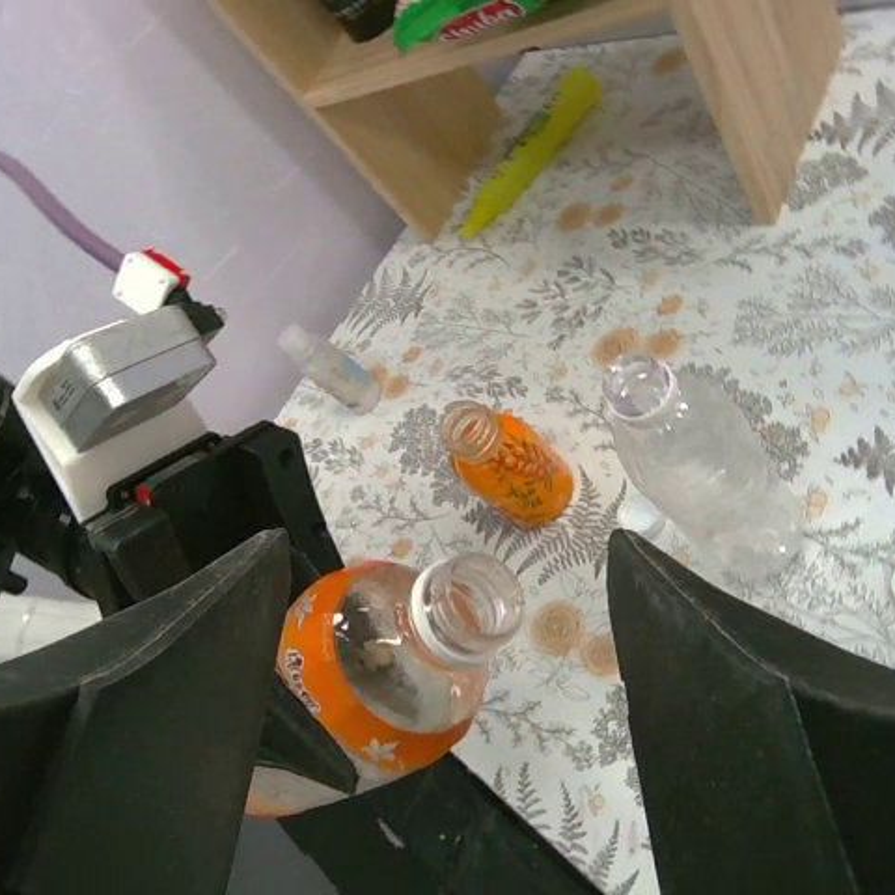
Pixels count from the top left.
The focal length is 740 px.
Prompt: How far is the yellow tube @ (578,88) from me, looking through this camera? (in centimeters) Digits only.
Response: 76.7

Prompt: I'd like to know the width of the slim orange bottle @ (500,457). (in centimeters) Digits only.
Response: 6.0

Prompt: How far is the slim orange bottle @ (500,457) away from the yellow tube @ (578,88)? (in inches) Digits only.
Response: 18.8

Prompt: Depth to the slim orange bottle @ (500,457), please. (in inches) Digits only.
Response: 19.9

